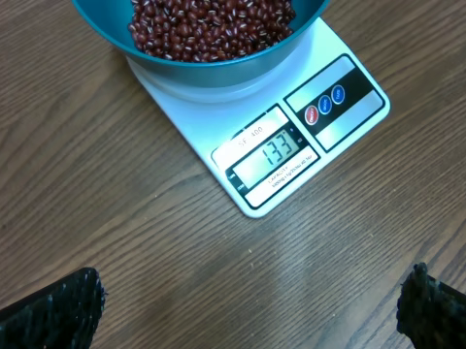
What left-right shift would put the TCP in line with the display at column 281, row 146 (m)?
Right 0.018 m.
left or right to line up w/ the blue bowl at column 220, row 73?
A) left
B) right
A
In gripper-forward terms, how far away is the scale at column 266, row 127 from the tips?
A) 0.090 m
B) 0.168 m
B
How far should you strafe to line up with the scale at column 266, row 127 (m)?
Right 0.007 m.
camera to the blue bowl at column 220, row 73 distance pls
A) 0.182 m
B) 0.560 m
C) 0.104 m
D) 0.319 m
A
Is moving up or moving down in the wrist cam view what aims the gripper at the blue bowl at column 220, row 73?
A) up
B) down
A
